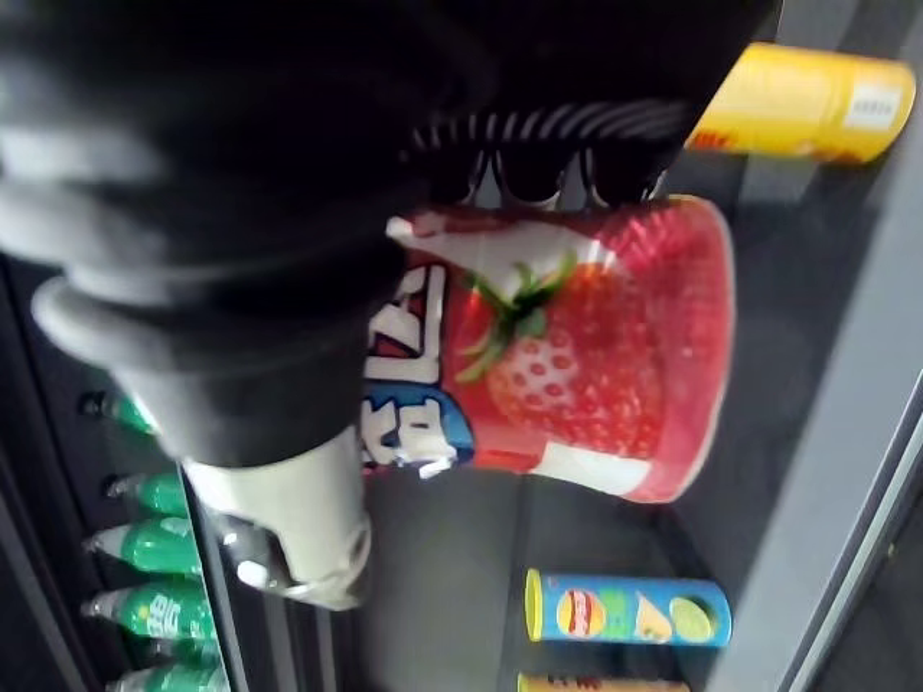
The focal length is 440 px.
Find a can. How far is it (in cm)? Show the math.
Position in the image: (568, 606)
Endpoints: (526, 605), (729, 611)
Size in pixels = √((729 - 526)² + (611 - 605)²) = 203 px
Actual size ≈ 18.1 cm
Depth = focal length × actual size / size in pixels = 440 × 18.1 / 203 = 39.2 cm
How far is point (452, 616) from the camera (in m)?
0.693
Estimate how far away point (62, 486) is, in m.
0.521
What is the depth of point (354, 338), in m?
0.064
